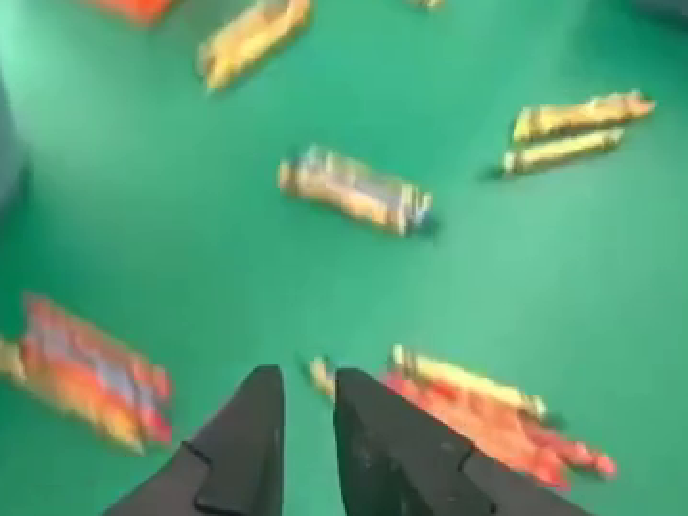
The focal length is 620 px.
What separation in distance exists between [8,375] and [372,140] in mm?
249

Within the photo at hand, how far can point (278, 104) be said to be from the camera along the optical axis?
0.398 metres

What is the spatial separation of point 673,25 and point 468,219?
22.3 cm

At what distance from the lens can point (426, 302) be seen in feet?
1.136

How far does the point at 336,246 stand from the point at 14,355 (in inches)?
7.21

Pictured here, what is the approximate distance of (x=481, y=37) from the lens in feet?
1.452

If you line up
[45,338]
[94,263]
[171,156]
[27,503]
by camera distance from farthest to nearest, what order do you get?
1. [171,156]
2. [94,263]
3. [45,338]
4. [27,503]

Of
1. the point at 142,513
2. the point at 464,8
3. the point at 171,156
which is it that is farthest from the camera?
the point at 464,8

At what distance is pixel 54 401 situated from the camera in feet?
0.959

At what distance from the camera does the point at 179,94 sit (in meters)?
0.392

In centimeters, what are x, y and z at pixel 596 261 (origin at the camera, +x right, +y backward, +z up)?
(14.0, -37.1, -0.3)

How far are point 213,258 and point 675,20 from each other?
361 millimetres

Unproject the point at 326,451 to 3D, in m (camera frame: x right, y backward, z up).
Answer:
(-0.009, -0.302, -0.095)

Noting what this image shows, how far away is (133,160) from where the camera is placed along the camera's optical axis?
14.40 inches

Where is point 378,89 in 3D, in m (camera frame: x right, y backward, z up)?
(0.020, -0.412, 0.108)

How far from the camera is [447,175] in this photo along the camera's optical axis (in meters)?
0.387

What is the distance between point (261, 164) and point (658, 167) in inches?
9.47

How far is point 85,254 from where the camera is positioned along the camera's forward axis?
1.094 feet

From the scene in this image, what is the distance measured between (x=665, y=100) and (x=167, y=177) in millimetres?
321

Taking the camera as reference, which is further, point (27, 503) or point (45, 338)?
point (45, 338)

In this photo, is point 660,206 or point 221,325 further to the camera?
point 660,206

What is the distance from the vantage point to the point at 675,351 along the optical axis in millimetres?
351
